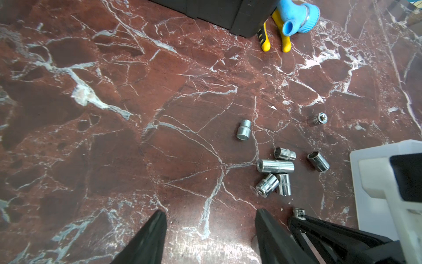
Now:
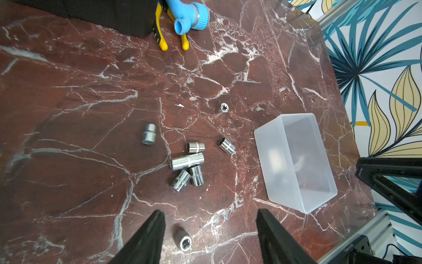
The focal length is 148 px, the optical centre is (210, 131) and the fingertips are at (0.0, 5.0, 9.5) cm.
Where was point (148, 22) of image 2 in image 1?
[259, 23]
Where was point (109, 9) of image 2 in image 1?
[232, 10]
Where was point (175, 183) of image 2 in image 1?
[262, 185]
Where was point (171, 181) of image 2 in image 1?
[258, 182]
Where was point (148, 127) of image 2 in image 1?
[245, 123]
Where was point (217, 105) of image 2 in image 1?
[310, 114]
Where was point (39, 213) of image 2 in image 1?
[156, 175]
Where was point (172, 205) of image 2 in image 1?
[254, 206]
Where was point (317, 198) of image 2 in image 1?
out of view
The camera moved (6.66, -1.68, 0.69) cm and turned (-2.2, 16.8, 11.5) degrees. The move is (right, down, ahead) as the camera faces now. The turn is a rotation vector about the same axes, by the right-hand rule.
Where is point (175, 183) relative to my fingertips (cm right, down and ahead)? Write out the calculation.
In image 1: (262, 185)
Lens distortion: small
Corrected for the turn = (262, 185) rotated by (2.2, -16.8, -11.5) degrees = (225, 169)
Parallax in x = 225 - 175 = 50 px
Pixels from centre = 225 - 210 = 15 px
Depth = (focal length · move right - pixels from centre · move ahead) / parallax = (148 · 6.66 - 15 · 0.69) / 50 = (985.68 - 10.35) / 50 = 975.33 / 50 = 19.5 cm
Right of the camera ≈ -4.6 cm
Down from the camera ≈ 6.4 cm
From the fingertips = (right, down, depth) - fingertips = (-4.6, 6.4, 19.5) - (0.0, 5.0, 9.5) = (-4.6, 1.4, 10.0) cm
If I closed now, would that point be between the fingertips? no
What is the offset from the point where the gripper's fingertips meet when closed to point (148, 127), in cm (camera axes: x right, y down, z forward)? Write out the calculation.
In image 1: (245, 123)
Lens distortion: small
Corrected for the turn = (245, 123) rotated by (2.2, -16.8, -11.5) degrees = (198, 115)
Parallax in x = 198 - 148 = 50 px
Pixels from centre = 198 - 210 = -12 px
Depth = (focal length · move right - pixels from centre · move ahead) / parallax = (148 · 6.66 - (-12) · 0.69) / 50 = (985.68 - (-8.28)) / 50 = 993.96 / 50 = 19.9 cm
Right of the camera = (x - centre x) · depth / focal length = (148 - 210) · 19.9 / 148 = -8.3 cm
Down from the camera = (y - centre y) · depth / focal length = (127 - 131) · 19.9 / 148 = -0.5 cm
From the fingertips = (right, down, depth) - fingertips = (-8.3, -0.5, 19.9) - (0.0, 5.0, 9.5) = (-8.3, -5.5, 10.4) cm
If I closed now, would that point be between the fingertips? no
